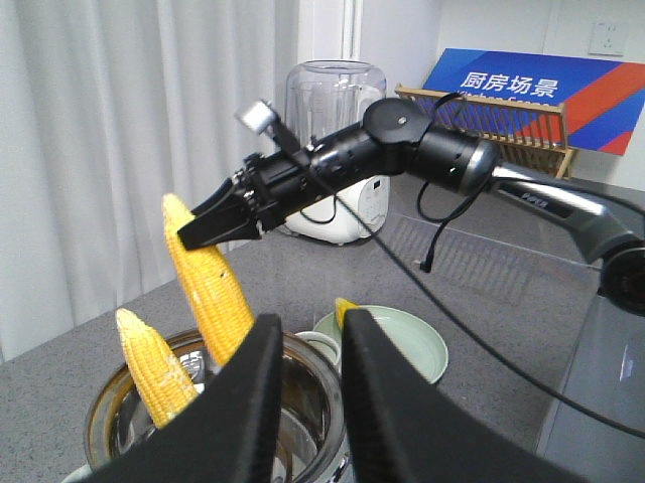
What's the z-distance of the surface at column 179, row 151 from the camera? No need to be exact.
0.85 metres, roughly.
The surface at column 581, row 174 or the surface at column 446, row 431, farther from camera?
My answer is the surface at column 581, row 174.
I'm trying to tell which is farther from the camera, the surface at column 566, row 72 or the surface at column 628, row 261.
The surface at column 566, row 72 is the more distant one.
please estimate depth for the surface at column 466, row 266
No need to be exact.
I'd estimate 1.00 metres.
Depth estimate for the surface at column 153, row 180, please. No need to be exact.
Estimated at 0.85 metres.
